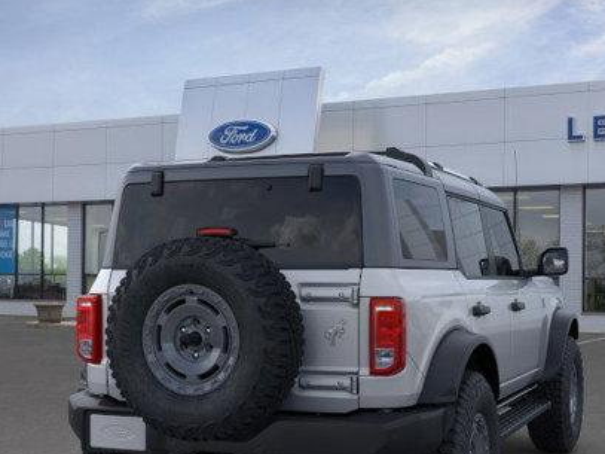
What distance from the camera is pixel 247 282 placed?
4.05 m

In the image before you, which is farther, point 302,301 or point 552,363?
point 552,363

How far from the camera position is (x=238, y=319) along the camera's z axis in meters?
4.05

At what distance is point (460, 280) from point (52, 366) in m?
10.2

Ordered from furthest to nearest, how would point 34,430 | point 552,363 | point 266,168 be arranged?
point 34,430 > point 552,363 > point 266,168

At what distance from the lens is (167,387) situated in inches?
165

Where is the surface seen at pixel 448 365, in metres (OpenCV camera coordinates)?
(0.69, 0.66, 4.43)

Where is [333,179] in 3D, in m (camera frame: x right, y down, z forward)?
(0.15, -0.23, 4.62)

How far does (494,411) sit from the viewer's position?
486 cm

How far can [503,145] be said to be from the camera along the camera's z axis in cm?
2493

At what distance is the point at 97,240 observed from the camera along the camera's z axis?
102 ft

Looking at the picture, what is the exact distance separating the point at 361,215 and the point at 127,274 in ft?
3.73

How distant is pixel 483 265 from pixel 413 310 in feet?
5.17

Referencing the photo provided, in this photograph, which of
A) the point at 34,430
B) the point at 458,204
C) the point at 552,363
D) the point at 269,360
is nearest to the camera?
the point at 269,360

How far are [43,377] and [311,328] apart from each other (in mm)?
9157

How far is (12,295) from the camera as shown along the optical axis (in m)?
31.9

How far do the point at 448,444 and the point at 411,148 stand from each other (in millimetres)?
21853

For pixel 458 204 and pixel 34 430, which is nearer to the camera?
pixel 458 204

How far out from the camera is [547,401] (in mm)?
6846

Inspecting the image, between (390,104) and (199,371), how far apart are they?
22.8 meters

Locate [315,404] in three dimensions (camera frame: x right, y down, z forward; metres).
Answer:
(0.06, 0.81, 4.25)

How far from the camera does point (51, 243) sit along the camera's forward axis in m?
31.5

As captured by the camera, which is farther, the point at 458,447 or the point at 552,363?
the point at 552,363
